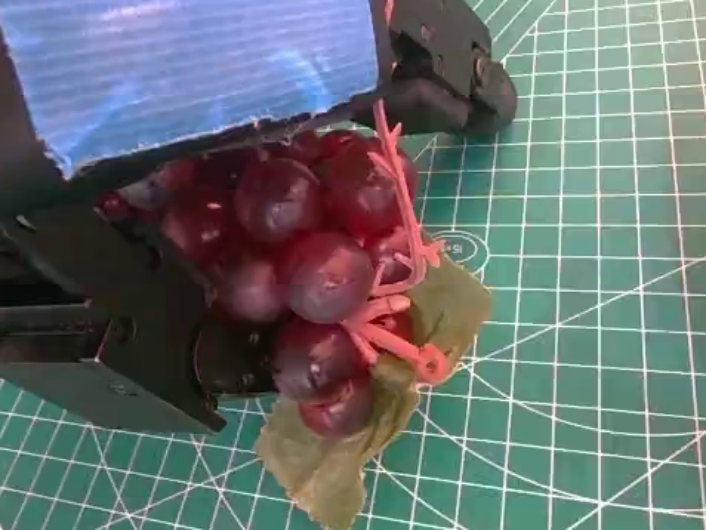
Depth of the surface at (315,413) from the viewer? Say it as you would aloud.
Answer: Eleven centimetres
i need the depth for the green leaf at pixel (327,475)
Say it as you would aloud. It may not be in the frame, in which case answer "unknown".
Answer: Twelve centimetres
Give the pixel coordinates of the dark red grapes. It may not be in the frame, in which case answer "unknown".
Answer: (304,258)
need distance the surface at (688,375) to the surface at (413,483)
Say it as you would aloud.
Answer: Seven centimetres
